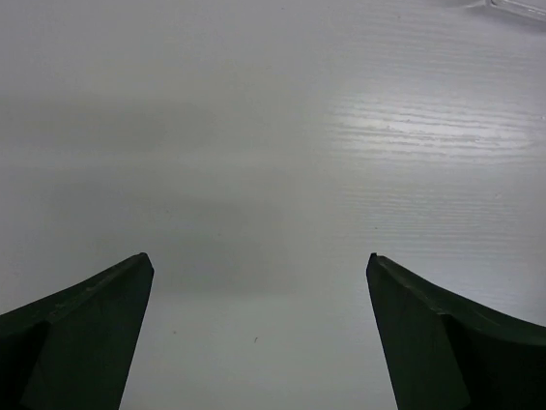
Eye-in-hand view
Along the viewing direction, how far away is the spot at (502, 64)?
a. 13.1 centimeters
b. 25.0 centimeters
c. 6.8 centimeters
b.
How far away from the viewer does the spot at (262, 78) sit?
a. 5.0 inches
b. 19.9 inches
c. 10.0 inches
c.
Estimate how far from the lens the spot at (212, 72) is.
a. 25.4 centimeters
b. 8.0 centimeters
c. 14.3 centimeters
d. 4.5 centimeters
a.
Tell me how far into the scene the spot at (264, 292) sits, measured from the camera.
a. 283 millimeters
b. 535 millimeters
a.
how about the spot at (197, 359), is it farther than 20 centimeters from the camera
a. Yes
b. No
a.
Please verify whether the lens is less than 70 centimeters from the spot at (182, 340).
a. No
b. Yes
b.
